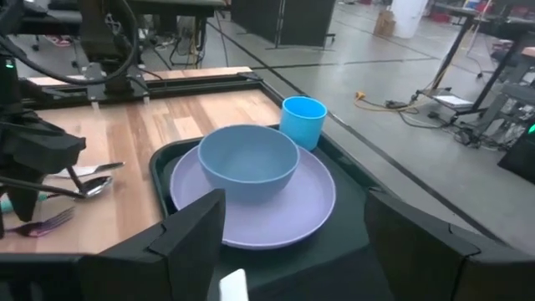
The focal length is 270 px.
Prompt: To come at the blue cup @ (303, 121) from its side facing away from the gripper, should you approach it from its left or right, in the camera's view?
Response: Right.

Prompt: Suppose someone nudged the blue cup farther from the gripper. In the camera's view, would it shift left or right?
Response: Right.

